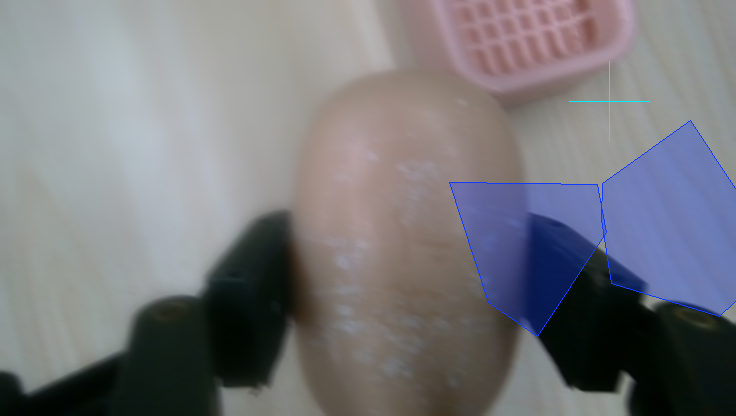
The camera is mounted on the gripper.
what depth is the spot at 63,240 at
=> approx. 15.9 centimeters
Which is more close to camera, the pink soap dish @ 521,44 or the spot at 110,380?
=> the spot at 110,380
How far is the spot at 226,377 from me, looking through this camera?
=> approx. 7.0 centimeters
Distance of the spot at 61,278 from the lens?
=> approx. 15.8 centimeters
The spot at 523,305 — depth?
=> approx. 8.6 centimeters
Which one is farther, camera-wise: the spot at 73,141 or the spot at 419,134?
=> the spot at 73,141
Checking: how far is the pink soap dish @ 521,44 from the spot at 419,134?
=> approx. 11.5 centimeters
